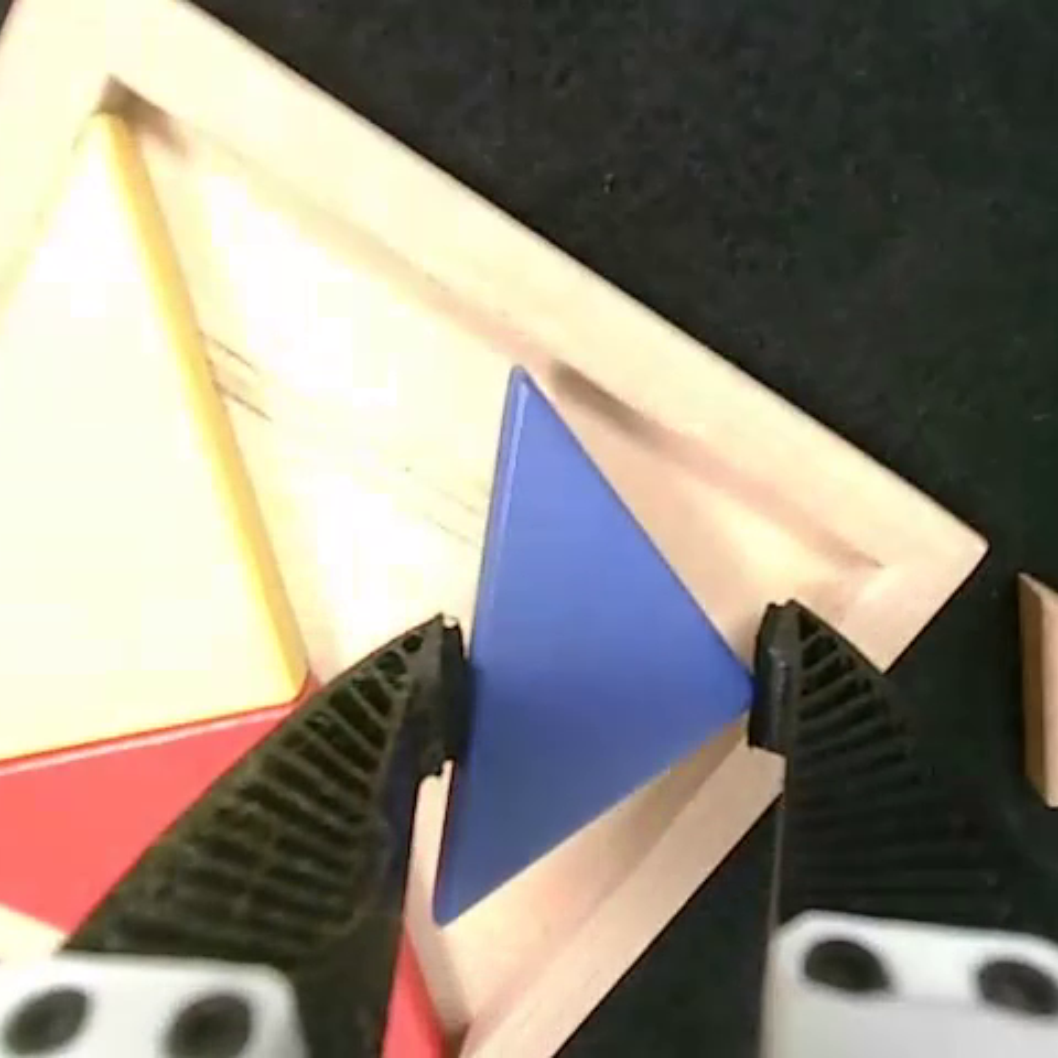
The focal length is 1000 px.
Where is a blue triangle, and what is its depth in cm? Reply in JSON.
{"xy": [578, 638], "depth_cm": 12.1}
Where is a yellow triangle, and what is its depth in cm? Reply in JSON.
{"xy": [58, 574], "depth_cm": 12.4}
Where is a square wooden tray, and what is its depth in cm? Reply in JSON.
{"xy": [695, 419], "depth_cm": 12.2}
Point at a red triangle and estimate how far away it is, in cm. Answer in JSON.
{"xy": [58, 816], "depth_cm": 13.2}
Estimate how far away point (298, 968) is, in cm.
7.9
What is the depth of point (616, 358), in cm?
12.0
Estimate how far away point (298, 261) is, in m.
0.116
